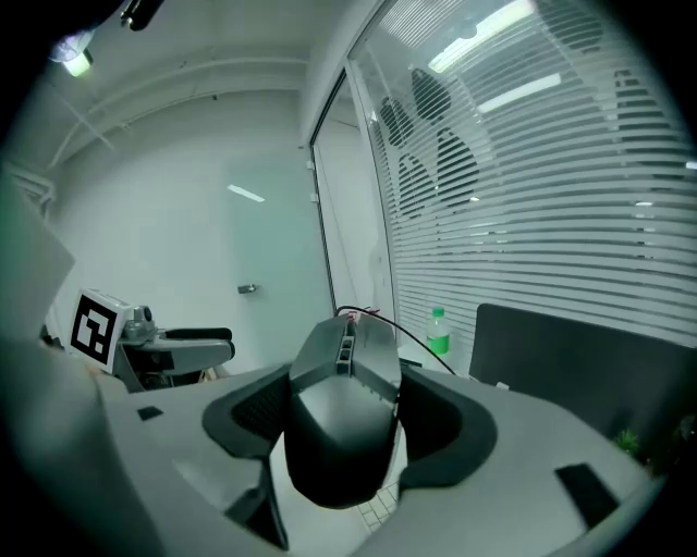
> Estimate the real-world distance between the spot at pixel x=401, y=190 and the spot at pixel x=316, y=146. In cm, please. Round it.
127
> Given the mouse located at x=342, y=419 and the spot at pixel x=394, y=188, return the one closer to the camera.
mouse located at x=342, y=419
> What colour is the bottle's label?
The bottle's label is green.
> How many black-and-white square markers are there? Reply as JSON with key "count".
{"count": 1}
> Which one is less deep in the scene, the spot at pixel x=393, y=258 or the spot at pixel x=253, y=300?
spot at pixel x=393, y=258
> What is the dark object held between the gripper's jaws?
It is a computer mouse.
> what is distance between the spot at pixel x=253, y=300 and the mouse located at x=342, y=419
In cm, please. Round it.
147
